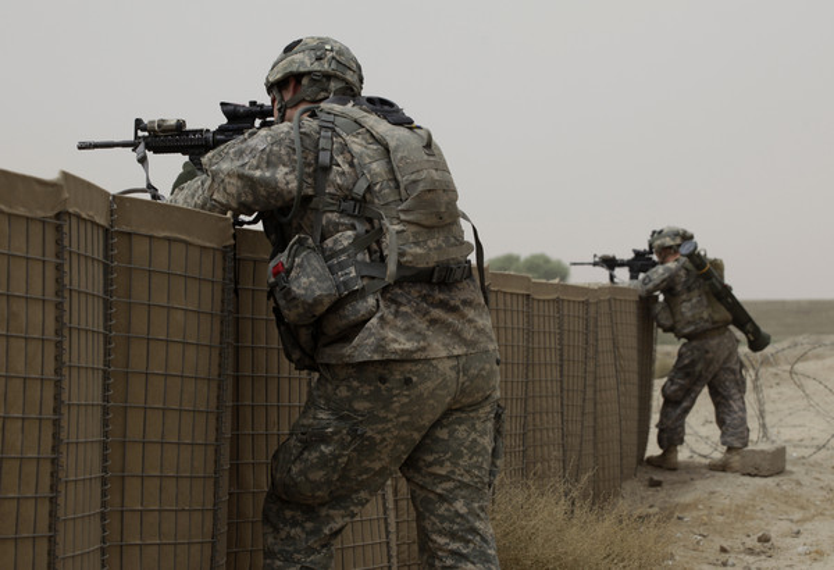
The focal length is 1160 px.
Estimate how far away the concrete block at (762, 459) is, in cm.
977.3
